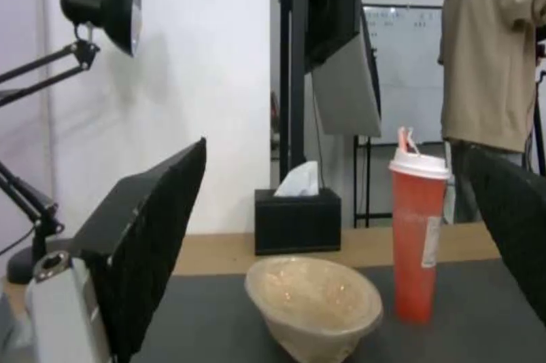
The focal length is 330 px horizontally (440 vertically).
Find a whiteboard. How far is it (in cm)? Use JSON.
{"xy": [406, 32], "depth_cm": 282.1}
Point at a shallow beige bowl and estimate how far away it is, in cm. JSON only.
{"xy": [317, 304], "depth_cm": 49.4}
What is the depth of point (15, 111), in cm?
76.0
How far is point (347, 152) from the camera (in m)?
2.969
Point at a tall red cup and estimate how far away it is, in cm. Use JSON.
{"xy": [421, 176], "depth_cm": 47.2}
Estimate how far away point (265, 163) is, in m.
0.885
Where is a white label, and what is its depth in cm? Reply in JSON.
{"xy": [433, 232], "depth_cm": 49.1}
